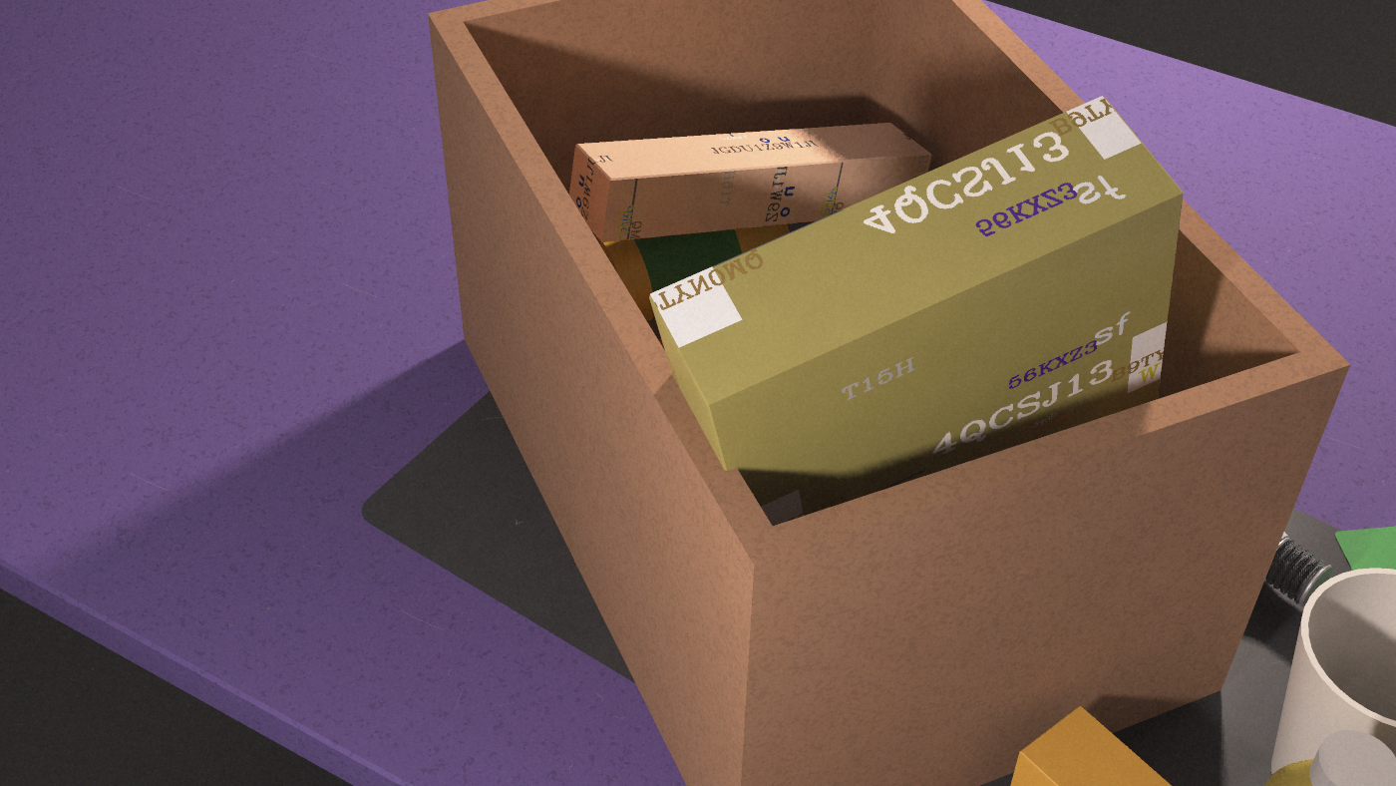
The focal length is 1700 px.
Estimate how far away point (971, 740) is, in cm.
75.4
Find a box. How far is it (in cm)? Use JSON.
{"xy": [934, 317], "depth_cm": 60.5}
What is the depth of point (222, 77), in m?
1.179
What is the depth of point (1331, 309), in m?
1.026
